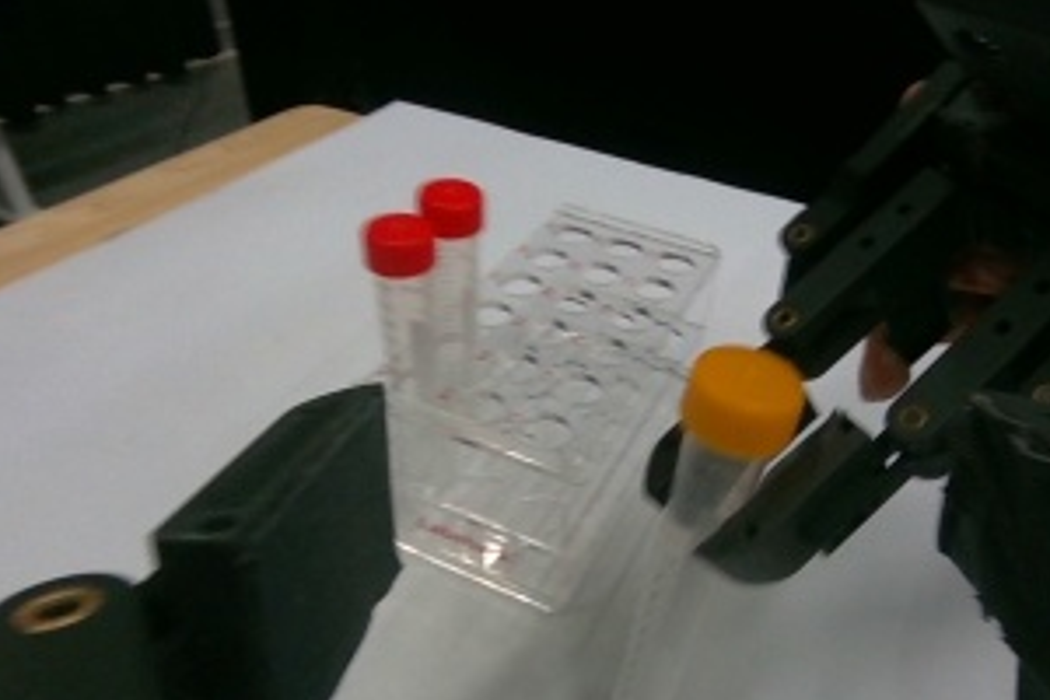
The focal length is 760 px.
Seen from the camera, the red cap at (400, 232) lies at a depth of 21.5 cm.
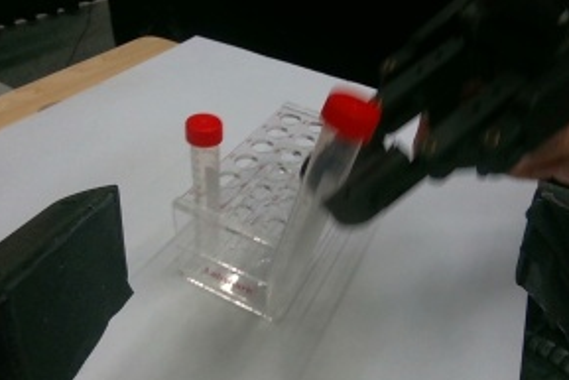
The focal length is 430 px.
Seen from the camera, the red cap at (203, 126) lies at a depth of 23.5 cm.
